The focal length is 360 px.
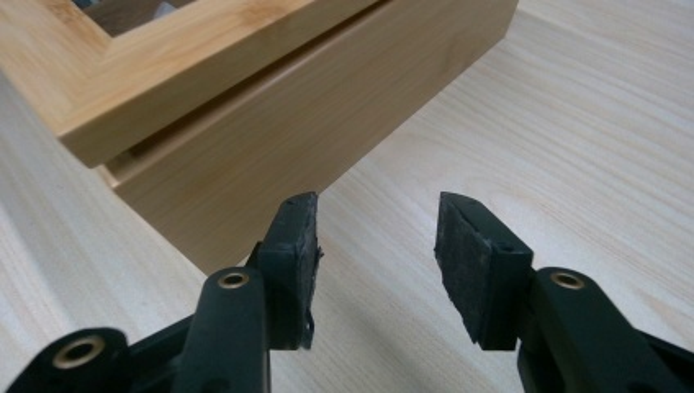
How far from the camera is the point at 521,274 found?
70mm

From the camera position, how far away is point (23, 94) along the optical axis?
0.076m

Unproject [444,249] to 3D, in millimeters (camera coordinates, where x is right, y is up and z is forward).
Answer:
(26, -14, 95)

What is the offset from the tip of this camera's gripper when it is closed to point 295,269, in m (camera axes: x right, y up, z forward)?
(-0.019, -0.008, -0.041)

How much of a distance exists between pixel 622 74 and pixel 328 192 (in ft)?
0.629

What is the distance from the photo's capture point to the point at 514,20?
9.52 inches

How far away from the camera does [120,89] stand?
77 mm

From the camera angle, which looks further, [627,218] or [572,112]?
[572,112]

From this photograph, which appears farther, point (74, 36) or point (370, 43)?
point (370, 43)

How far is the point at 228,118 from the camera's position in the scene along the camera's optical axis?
10.2cm

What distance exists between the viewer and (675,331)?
134 millimetres

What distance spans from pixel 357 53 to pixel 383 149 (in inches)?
2.59

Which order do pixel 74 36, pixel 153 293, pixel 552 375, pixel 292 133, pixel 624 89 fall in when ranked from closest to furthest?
pixel 552 375
pixel 74 36
pixel 292 133
pixel 153 293
pixel 624 89

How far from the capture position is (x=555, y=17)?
24.2 cm

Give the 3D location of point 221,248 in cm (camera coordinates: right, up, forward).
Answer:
(-4.8, -2.0, 13.8)

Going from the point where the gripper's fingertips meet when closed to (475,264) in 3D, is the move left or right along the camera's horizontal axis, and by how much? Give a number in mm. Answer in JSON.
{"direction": "right", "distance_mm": 19}

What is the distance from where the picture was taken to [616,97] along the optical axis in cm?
20.1

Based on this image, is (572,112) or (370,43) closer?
(370,43)

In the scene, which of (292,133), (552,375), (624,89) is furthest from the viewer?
(624,89)

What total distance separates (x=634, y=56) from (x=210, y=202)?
26.1cm

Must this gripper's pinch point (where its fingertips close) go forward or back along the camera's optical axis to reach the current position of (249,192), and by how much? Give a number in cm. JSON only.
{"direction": "forward", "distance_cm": 1.8}

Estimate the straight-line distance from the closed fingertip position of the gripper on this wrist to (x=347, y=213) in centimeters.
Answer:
5.5

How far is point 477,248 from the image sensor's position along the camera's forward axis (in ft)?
0.249

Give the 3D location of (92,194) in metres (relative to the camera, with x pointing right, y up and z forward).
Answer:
(-0.127, 0.001, 0.177)

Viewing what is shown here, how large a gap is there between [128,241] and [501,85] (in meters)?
0.214

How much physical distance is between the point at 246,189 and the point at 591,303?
10.5 centimetres

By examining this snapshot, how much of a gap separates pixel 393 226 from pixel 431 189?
1.10 inches
